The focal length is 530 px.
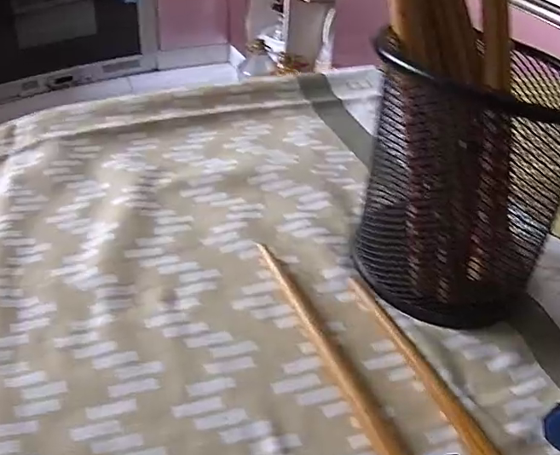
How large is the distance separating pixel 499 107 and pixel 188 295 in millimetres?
133

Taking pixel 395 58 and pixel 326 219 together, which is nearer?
pixel 395 58

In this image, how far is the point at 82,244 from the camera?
22.5 cm

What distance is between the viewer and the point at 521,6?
2.491ft

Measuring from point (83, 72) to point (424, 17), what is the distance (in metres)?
2.354

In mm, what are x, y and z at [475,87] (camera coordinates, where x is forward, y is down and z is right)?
(144, -43, 57)

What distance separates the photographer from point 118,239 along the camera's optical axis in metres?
0.226

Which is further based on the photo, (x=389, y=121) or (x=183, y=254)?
(x=183, y=254)

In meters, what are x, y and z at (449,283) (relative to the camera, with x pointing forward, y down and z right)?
(0.188, 0.019, 0.063)

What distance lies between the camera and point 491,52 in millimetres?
194

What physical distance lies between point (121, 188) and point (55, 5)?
2.204 m

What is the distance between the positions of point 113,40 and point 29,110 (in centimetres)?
49.7

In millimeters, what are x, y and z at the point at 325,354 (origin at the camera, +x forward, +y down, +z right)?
(181, 45, 16)

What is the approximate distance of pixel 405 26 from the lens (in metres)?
0.187

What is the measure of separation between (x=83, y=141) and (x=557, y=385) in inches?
10.83

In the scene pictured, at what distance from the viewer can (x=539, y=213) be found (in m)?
0.173

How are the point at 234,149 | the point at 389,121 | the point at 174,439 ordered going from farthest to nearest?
1. the point at 234,149
2. the point at 389,121
3. the point at 174,439

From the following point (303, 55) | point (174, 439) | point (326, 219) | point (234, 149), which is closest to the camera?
point (174, 439)

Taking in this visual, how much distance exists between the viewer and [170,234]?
233mm

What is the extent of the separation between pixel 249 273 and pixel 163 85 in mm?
2166

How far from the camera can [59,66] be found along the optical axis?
2.195 m

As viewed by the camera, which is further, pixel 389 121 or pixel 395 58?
pixel 389 121

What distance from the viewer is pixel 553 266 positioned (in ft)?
0.758
